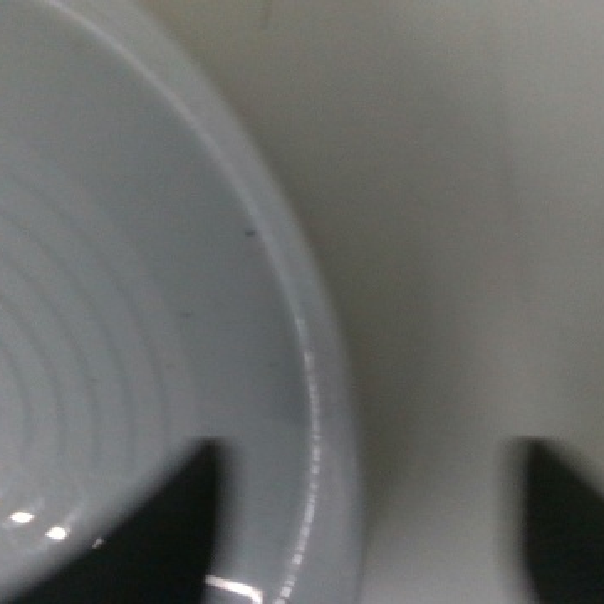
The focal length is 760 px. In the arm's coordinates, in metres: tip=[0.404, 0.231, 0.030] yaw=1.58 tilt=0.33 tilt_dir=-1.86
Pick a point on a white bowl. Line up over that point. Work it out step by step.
White bowl: pixel (62, 317)
Where the gripper would land: (400, 442)
Gap right in the image ≈ -0.063 m
Gap up in the image ≈ 0.021 m
Image right, in the arm's axes = (cos(yaw), sin(yaw)) = (cos(1.58), sin(1.58)) = (-0.009, 1.000)
Image up, in the arm's axes = (-sin(yaw), cos(yaw)) = (-1.000, -0.009)
Move = gap right * image right + gap up * image up = -0.063 * (-0.009, 1.000) + 0.021 * (-1.000, -0.009) = (-0.020, -0.063) m
Target = tip + move = (0.404, 0.231) + (-0.020, -0.063) = (0.384, 0.168) m
Length of the move = sqrt((-0.020)^2 + (-0.063)^2) = 0.066 m
Lined up before the move (within 0.02 m)? 0.066 >= 0.02, so no
